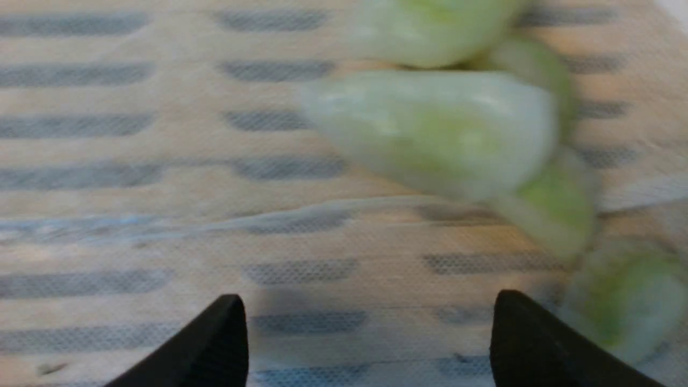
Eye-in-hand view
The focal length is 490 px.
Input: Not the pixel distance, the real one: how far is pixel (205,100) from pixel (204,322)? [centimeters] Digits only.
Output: 6.3
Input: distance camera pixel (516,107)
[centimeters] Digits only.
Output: 11.3
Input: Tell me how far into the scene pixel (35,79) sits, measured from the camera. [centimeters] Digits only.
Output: 12.9
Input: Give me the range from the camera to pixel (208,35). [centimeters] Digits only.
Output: 13.3
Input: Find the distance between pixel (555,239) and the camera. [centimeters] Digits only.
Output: 12.9
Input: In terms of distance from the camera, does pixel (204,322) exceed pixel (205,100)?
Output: No
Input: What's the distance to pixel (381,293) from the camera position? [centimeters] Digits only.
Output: 13.5
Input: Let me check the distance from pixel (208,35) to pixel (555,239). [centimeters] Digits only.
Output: 10.8
